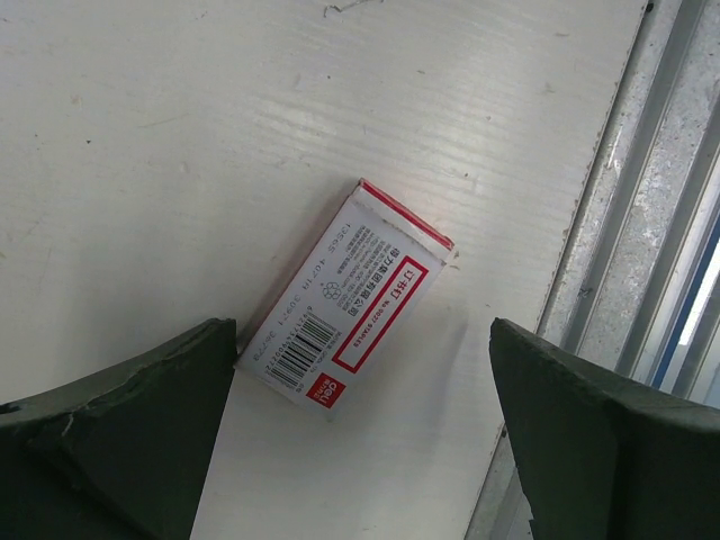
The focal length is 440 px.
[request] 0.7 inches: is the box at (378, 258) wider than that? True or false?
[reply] True
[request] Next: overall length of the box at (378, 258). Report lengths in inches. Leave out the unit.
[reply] 2.9
